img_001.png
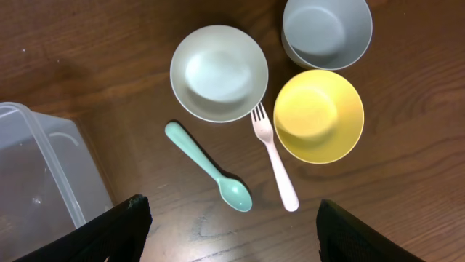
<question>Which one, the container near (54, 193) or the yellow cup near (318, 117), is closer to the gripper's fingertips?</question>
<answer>The yellow cup</answer>
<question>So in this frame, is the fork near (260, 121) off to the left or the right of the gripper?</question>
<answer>Right</answer>
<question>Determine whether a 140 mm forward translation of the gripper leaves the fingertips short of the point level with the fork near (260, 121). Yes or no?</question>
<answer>Yes</answer>
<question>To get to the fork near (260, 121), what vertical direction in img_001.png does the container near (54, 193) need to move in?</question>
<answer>Up</answer>
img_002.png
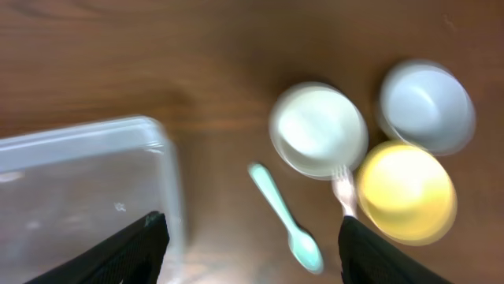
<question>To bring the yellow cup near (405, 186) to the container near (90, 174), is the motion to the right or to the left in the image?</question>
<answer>Left</answer>
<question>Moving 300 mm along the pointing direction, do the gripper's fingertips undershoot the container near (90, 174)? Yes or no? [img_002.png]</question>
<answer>No</answer>
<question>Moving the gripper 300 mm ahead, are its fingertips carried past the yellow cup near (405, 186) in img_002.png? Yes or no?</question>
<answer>Yes</answer>
